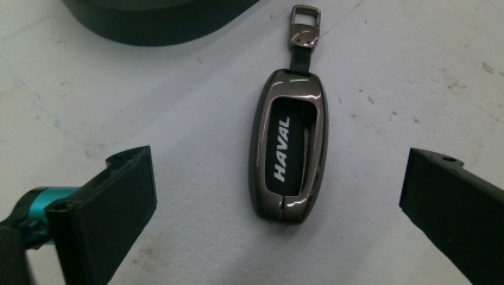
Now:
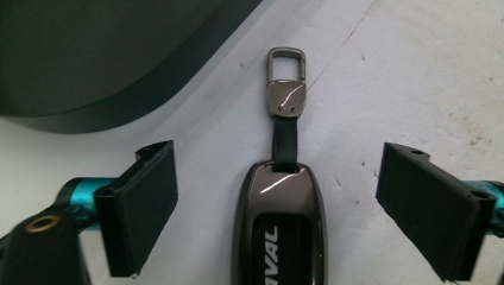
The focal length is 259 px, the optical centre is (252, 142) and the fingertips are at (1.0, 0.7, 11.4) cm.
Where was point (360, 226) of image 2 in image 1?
[355, 132]
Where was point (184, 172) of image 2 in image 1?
[219, 80]
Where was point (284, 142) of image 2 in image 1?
[299, 60]
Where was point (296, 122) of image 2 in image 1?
[310, 55]
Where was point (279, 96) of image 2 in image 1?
[298, 33]
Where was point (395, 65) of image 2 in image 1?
[390, 29]
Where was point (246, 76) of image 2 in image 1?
[274, 23]
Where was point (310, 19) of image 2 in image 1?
out of view
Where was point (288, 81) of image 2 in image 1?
[305, 25]
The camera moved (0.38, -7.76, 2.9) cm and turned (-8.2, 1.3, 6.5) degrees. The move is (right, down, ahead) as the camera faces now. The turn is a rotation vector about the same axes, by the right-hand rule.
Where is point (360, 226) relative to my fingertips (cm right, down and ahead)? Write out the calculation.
Same point in image 1: (355, 132)
Lens distortion: small
Without the rotation = (355, 132) rotated by (8.2, -1.3, -6.5) degrees = (346, 83)
Shift in y = 83 − 226 = -143 px
Pixels from centre = 83 − 142 = -59 px
Depth = (focal length × move down − pixels from centre × move ahead) / shift = (259 × (-7.76) − (-59) × 2.9) / (-143) = (-2009.84 − (-171.1)) / (-143) = -1838.74 / (-143) = 12.9 cm
Right of the camera = (x − centre x) × depth / focal length = (360 − 252) × 12.9 / 259 = 5.4 cm
Down from the camera = (y − centre y) × depth / focal length = (226 − 142) × 12.9 / 259 = 4.2 cm
From the fingertips = (right, down, depth) − fingertips = (5.4, 4.2, 12.9) − (1.0, 0.7, 11.4) = (4.4, 3.5, 1.5) cm
Between the fingers? no
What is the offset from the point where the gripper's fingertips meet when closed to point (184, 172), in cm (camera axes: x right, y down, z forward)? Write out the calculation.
Same point in image 1: (219, 80)
Lens distortion: small
Without the rotation = (219, 80) rotated by (8.2, -1.3, -6.5) degrees = (202, 44)
Shift in y = 44 − 172 = -128 px
Pixels from centre = 44 − 142 = -98 px
Depth = (focal length × move down − pixels from centre × move ahead) / shift = (259 × (-7.76) − (-98) × 2.9) / (-128) = (-2009.84 − (-284.2)) / (-128) = -1725.64 / (-128) = 13.5 cm
Right of the camera = (x − centre x) × depth / focal length = (184 − 252) × 13.5 / 259 = -3.5 cm
Down from the camera = (y − centre y) × depth / focal length = (172 − 142) × 13.5 / 259 = 1.6 cm
From the fingertips = (right, down, depth) − fingertips = (-3.5, 1.6, 13.5) − (1.0, 0.7, 11.4) = (-4.5, 0.9, 2.1) cm
Between the fingers? no
